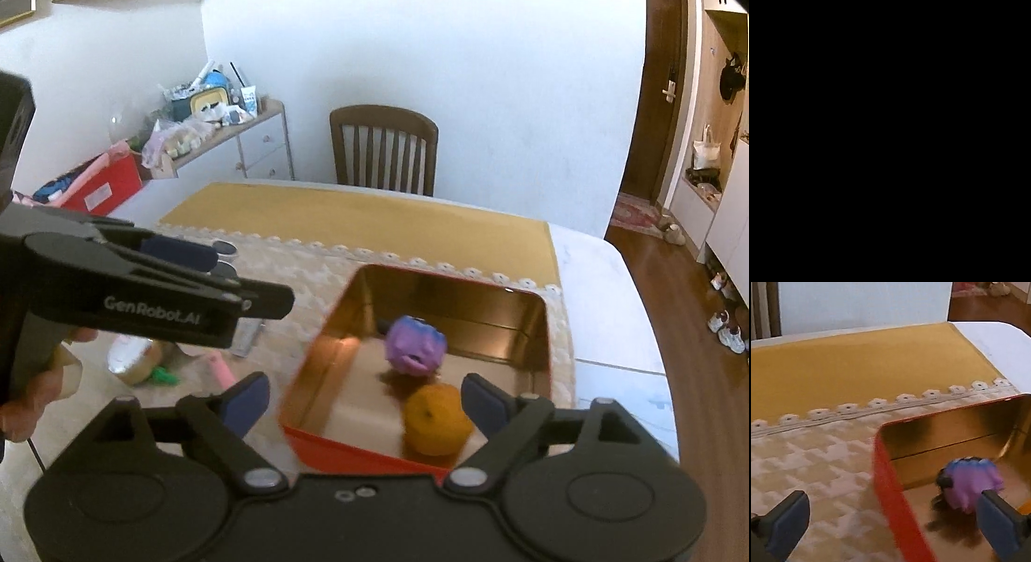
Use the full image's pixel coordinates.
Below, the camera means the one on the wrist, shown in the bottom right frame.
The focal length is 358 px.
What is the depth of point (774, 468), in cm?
33.5
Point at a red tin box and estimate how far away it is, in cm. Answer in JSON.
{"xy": [897, 489], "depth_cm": 25.3}
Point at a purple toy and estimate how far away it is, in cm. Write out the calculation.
Pixel: (971, 480)
Endpoints: (945, 500), (993, 462)
Span in pixels = √((993 − 945)² + (500 − 462)²) = 61 px
True span ≈ 5.0 cm
Depth = focal length × true span ÷ span in pixels = 358 × 5.0 ÷ 61 = 29.3 cm
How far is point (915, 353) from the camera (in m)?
0.500
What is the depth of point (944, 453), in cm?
35.7
